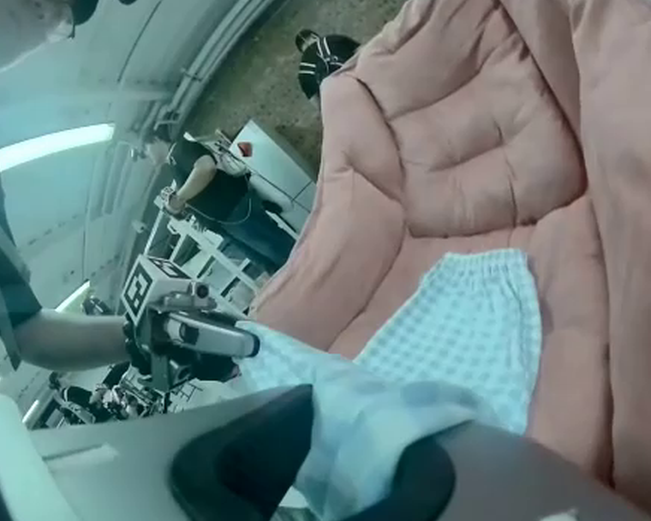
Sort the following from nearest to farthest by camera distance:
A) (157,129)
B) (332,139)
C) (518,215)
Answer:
(518,215) < (332,139) < (157,129)

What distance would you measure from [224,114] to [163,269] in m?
2.960

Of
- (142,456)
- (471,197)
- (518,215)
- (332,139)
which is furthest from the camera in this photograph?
(332,139)

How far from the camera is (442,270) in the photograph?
14.25 inches

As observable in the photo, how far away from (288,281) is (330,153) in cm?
34.4

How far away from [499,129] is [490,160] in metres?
0.060

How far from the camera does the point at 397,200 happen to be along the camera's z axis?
0.502 metres

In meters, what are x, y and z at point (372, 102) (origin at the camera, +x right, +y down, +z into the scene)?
(0.118, -0.400, 0.503)

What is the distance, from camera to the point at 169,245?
2.857m

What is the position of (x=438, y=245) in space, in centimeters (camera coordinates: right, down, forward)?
(22.9, -3.2, 43.2)

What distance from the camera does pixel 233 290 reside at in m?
2.840

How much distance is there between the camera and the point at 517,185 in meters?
0.300

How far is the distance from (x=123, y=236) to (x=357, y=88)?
15.044 feet

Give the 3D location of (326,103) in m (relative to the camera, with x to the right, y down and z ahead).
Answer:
(0.003, -0.428, 0.551)

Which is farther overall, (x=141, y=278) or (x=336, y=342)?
(x=336, y=342)

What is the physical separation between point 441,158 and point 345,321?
0.386 metres

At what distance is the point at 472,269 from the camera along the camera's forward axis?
0.322 metres

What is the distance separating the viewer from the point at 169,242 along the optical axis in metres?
2.828

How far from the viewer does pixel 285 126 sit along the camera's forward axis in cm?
238.8

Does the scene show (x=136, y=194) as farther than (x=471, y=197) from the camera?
Yes

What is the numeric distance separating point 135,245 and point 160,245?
1120 mm

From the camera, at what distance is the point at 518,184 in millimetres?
296

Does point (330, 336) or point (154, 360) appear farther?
point (330, 336)
